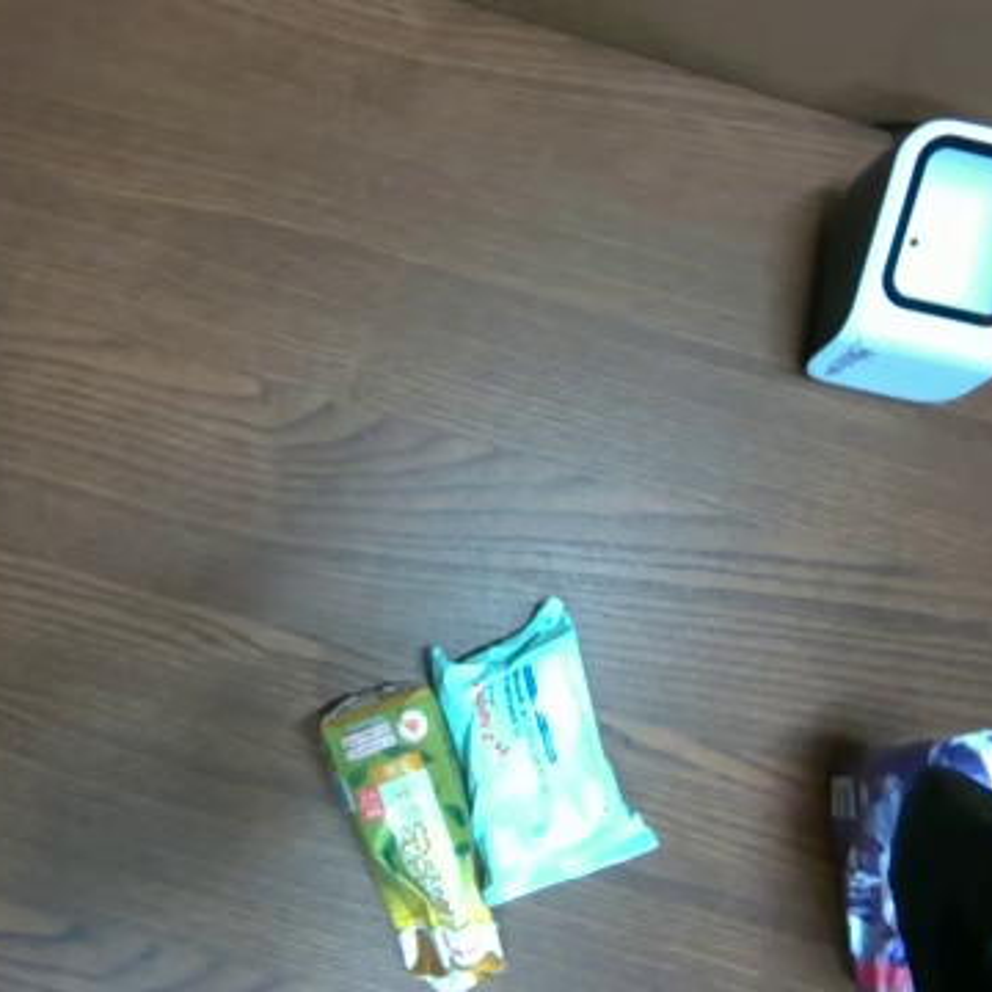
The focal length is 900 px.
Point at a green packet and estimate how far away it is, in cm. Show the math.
Location: (384, 728)
Edge pixels: (366, 857), (470, 820)
Apparent span = √((470 − 366)² + (857 − 820)²) = 110 px
Actual span ≈ 5.1 cm
Depth = focal length × actual span ÷ apparent span = 900 × 5.1 ÷ 110 = 41.7 cm
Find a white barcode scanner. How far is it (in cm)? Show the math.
Location: (941, 232)
Edge pixels: (891, 396), (974, 124)
Apparent span = √((974 − 891)² + (396 − 124)²) = 284 px
Actual span ≈ 13.9 cm
Depth = focal length × actual span ÷ apparent span = 900 × 13.9 ÷ 284 = 44.0 cm
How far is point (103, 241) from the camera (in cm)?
48.3
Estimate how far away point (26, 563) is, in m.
0.454
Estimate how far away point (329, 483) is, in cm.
47.3
